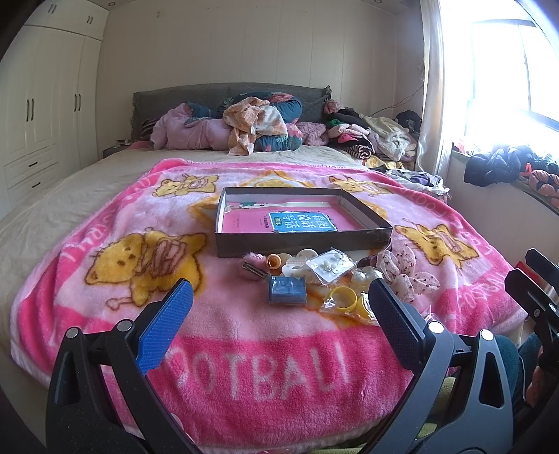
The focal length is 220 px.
Q: How wide does the small blue square case at pixel <287, 289> measure?
A. 22 mm
B. 44 mm
A: B
Q: How far is it from the fleecy pink blanket at pixel <262, 353> over to the pink booklet at pixel <297, 221>?
A. 278 mm
B. 436 mm
C. 178 mm
D. 114 mm
A: A
